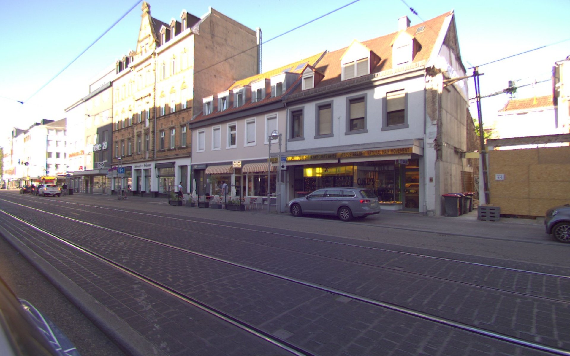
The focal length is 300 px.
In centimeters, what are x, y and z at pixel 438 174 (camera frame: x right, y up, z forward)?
(771, 10, 1447)

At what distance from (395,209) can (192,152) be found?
2032 cm

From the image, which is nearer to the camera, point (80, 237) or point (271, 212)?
point (80, 237)

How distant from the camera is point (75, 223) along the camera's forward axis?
1094 centimetres

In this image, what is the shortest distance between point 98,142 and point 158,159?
68.4 ft

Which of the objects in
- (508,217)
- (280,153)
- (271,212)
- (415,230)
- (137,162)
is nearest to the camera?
(415,230)

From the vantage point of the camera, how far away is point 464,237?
9.51 metres

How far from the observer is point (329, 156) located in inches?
651

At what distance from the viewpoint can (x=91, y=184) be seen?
164 feet

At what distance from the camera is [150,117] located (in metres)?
34.9

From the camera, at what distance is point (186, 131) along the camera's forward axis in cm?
2983

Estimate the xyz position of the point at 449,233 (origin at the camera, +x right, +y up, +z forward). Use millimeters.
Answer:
(5785, -1878, 10168)

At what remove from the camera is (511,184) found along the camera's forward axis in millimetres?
12525

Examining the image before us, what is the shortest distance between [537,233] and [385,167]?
1109 cm

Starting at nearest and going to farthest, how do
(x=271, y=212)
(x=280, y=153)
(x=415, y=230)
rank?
(x=415, y=230) < (x=271, y=212) < (x=280, y=153)

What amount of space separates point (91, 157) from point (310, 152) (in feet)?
150

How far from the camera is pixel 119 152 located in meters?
41.3

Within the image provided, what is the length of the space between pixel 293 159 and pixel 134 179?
27617 millimetres

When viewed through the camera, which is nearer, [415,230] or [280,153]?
[415,230]

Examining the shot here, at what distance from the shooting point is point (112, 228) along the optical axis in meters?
9.68

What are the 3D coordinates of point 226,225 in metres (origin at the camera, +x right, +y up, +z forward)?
(-2.00, -1.71, 10.87)

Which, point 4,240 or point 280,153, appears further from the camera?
point 280,153

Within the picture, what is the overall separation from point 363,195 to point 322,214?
212cm
